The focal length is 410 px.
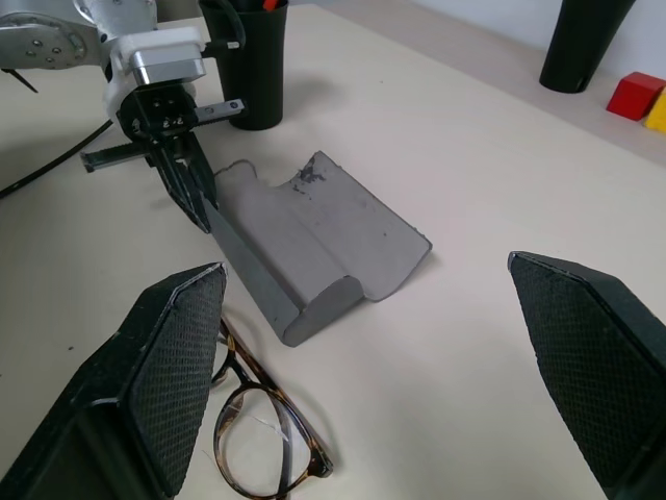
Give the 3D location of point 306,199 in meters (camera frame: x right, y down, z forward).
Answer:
(-0.019, -0.043, 0.352)

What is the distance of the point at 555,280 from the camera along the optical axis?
82 millimetres

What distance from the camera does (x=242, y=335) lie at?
254 millimetres

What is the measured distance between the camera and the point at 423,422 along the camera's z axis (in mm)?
217

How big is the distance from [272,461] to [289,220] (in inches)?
7.21

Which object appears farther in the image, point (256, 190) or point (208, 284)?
point (256, 190)

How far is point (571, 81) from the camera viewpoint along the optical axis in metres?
0.526

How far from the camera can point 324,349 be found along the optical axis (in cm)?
24.9

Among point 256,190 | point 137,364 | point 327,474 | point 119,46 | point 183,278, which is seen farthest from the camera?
point 256,190

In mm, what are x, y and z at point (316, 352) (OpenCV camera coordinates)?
(-7, 62, 247)

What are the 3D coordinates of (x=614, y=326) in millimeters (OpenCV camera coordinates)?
(46, 12, 65)

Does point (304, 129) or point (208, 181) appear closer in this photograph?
point (208, 181)

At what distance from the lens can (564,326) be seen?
0.258ft

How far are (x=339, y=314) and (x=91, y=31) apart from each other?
263 mm

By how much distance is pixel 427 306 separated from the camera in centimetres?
27.1

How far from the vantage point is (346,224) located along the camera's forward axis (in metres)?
0.331

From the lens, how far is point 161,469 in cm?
6.4

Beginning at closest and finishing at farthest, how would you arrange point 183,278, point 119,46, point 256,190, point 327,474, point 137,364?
point 137,364
point 183,278
point 327,474
point 119,46
point 256,190

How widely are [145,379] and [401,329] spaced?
0.214m

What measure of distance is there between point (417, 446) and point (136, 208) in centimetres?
27.7

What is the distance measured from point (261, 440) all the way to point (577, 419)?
6.70 inches

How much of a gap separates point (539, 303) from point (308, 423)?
16.2 cm

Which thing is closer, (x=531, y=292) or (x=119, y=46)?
(x=531, y=292)
